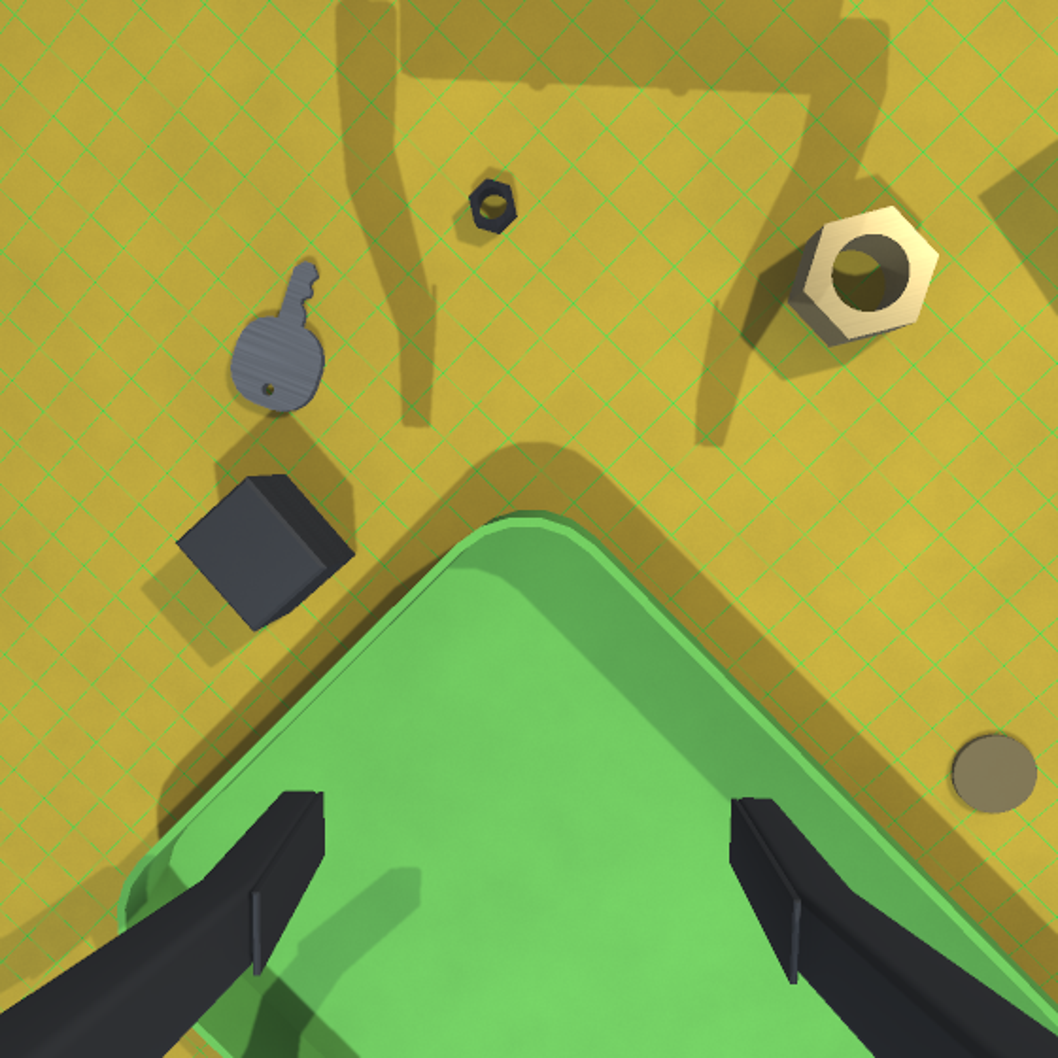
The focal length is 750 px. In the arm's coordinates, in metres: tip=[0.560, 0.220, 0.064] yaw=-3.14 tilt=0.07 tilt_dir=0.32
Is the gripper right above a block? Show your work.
Block: pixel (265, 548)
Going straight down, the gripper lands at: (550, 671)
Gap right in the picture ~ -0.081 m
Gap up in the picture ~ 0.040 m
Picture right, in the arm's axes = (cos(yaw), sin(yaw)) = (cos(-3.14), sin(-3.14)) = (-1.000, -0.002)
Picture up, in the arm's axes = (-sin(yaw), cos(yaw)) = (0.002, -1.000)
Move = gap right * picture right + gap up * picture up = -0.081 * (-1.000, -0.002) + 0.040 * (0.002, -1.000) = (0.081, -0.040) m
Goal = tip + move = (0.560, 0.220) + (0.081, -0.040) = (0.641, 0.180) m
Distance to move = sqrt(0.081**2 + (-0.040)**2) = 0.090 m
Lined up (within 0.02 m)? 0.090 >= 0.02, so no
